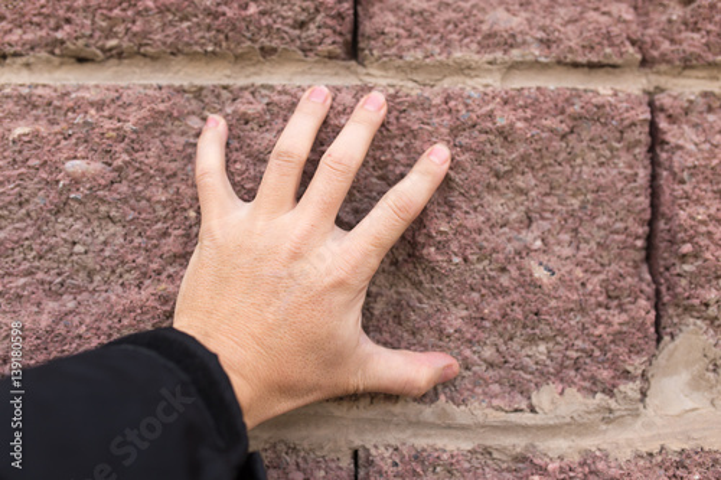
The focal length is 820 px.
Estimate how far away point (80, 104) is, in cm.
53.0
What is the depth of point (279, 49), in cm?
53.3
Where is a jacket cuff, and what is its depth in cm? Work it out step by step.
Position in the image: (199, 378)
Edges: (155, 330), (247, 450)
Apparent size = sqrt((247 - 155)**2 + (450 - 330)**2) = 151 px
Actual size ~ 8.3 cm
Distance = focal length * actual size / apparent size = 820 * 8.3 / 151 = 45.1 cm
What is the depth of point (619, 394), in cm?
52.8
